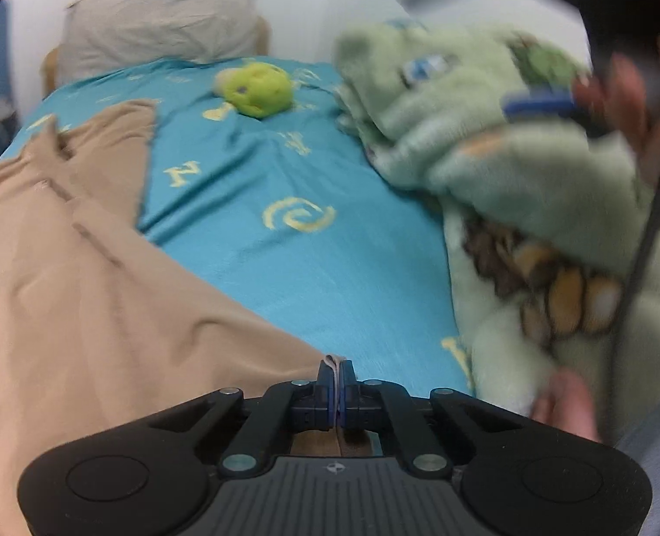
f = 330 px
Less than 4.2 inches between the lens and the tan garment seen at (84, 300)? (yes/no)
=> no
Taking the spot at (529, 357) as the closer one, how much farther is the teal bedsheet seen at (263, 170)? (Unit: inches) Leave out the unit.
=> 5.0
